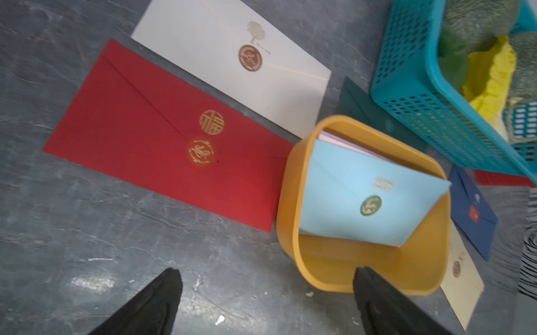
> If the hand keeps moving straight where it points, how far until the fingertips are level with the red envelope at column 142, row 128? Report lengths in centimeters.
11.8 cm
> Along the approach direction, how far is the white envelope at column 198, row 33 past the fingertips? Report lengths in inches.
7.3 in
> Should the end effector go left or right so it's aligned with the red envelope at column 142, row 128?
Left
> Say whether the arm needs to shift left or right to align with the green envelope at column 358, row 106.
Right
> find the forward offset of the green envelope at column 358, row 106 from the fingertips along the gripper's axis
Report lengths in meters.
0.240 m
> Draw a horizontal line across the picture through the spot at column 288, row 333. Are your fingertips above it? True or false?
True
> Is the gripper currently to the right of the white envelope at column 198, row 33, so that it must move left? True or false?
True
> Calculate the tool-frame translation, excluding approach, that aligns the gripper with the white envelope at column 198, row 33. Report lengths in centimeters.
Left by 7.5 cm / up by 12.0 cm
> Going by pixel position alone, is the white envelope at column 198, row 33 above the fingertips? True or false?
True
